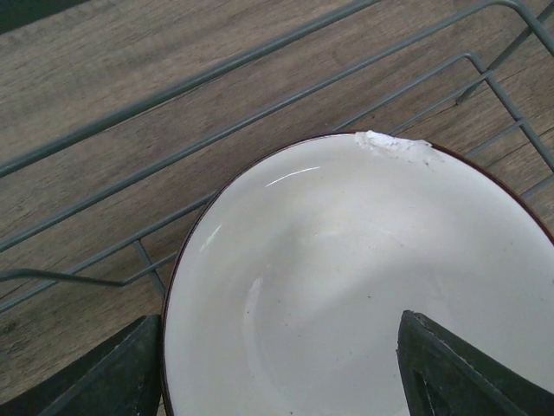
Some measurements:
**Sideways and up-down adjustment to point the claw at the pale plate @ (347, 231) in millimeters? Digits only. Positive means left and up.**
-23, 14

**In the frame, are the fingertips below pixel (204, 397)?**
no

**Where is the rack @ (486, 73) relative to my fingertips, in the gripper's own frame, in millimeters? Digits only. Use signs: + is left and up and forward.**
-104, 63, 113

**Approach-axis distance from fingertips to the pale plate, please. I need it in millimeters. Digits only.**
35

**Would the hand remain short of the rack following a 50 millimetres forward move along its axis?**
yes

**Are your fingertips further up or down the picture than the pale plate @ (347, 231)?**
down

